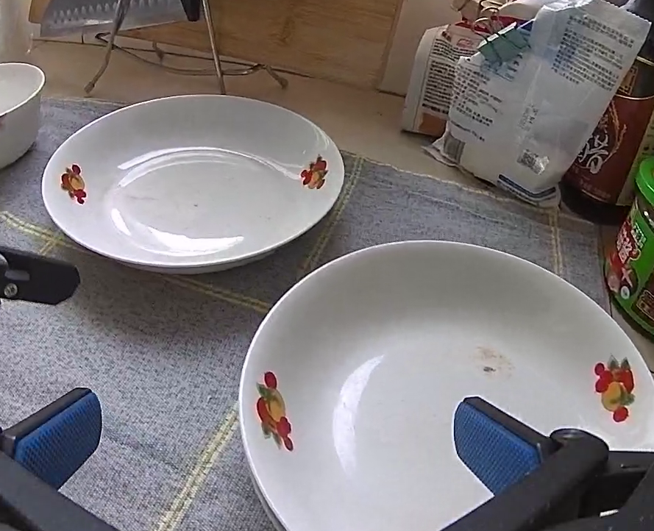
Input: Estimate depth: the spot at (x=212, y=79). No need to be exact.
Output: roughly 48 cm
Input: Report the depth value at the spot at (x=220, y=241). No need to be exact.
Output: roughly 30 cm
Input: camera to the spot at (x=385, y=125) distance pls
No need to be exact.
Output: roughly 44 cm
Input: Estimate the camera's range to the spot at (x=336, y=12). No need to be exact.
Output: roughly 36 cm
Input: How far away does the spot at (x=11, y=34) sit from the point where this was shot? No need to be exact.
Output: roughly 48 cm
